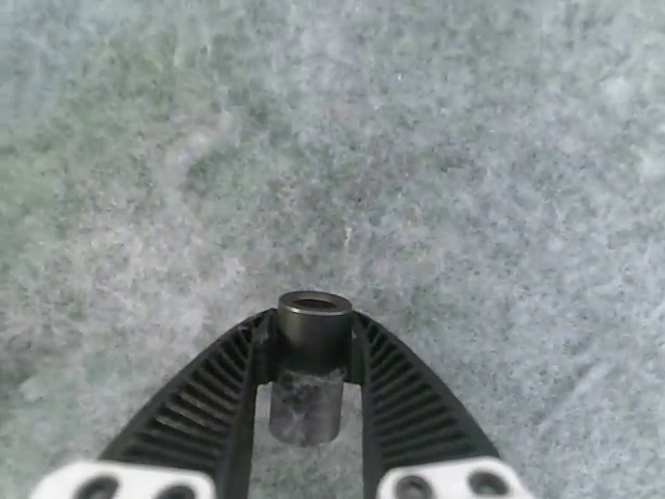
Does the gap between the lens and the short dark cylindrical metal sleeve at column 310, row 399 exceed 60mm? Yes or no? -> yes
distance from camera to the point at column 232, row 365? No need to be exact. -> around 105mm
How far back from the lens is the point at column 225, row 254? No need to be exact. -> around 139mm
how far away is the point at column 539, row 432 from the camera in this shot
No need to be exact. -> around 146mm
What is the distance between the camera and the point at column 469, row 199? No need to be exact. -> around 142mm
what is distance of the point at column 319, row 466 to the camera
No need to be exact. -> around 143mm
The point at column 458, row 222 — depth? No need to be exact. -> around 142mm
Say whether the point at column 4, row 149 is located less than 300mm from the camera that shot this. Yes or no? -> yes
